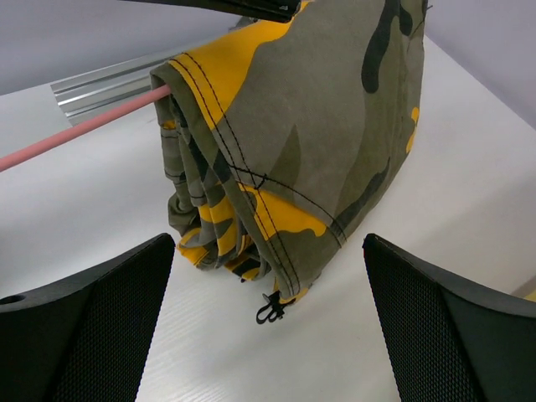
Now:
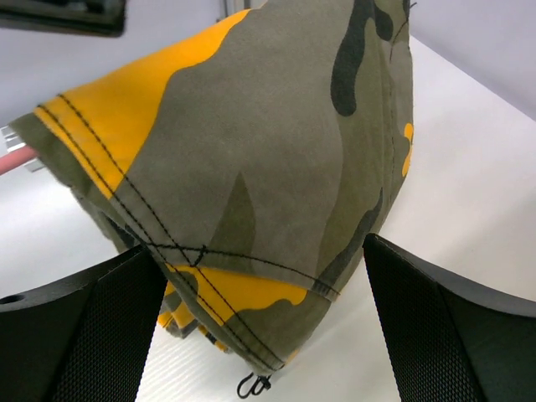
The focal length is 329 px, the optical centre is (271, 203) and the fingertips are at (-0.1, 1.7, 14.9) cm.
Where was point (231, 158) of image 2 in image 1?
[290, 112]
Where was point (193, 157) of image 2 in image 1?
[267, 108]
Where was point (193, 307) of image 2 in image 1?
[250, 222]
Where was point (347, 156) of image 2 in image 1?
[367, 125]
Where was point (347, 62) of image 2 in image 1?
[375, 50]
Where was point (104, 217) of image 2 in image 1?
[189, 150]
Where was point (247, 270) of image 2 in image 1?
[290, 198]
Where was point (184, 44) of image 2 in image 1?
[266, 24]
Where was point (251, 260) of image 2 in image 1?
[293, 191]
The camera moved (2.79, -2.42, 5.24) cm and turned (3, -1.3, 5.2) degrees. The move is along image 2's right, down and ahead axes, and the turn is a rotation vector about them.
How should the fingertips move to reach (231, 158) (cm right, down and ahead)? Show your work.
In image 1: (290, 112)
Lens distortion: small
Corrected for the turn = (290, 112) rotated by (-3, 1.3, -5.2) degrees = (290, 129)
Shift in x = 290 - 231 = 59 px
Pixels from centre = 290 - 271 = 19 px
Depth = (focal length * move right - pixels from centre * move ahead) / shift = (329 * 2.79 - 19 * 5.24) / 59 = (917.91 - 99.56) / 59 = 818.35 / 59 = 13.9 cm
Right of the camera = (x - centre x) * depth / focal length = (231 - 271) * 13.9 / 329 = -1.7 cm
Down from the camera = (y - centre y) * depth / focal length = (158 - 203) * 13.9 / 329 = -1.9 cm
From the fingertips = (right, down, depth) - fingertips = (-1.7, -1.9, 13.9) - (-0.1, 1.7, 14.9) = (-1.6, -3.6, -1.0) cm
Between the fingers? no
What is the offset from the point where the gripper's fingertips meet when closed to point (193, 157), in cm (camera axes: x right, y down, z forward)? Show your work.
In image 1: (267, 108)
Lens distortion: small
Corrected for the turn = (267, 108) rotated by (-3, 1.3, -5.2) degrees = (267, 127)
Shift in x = 267 - 193 = 74 px
Pixels from centre = 267 - 271 = -4 px
Depth = (focal length * move right - pixels from centre * move ahead) / shift = (329 * 2.79 - (-4) * 5.24) / 74 = (917.91 - (-20.96)) / 74 = 938.87 / 74 = 12.7 cm
Right of the camera = (x - centre x) * depth / focal length = (193 - 271) * 12.7 / 329 = -3.0 cm
Down from the camera = (y - centre y) * depth / focal length = (157 - 203) * 12.7 / 329 = -1.8 cm
From the fingertips = (right, down, depth) - fingertips = (-3.0, -1.8, 12.7) - (-0.1, 1.7, 14.9) = (-2.9, -3.5, -2.2) cm
Between the fingers? no
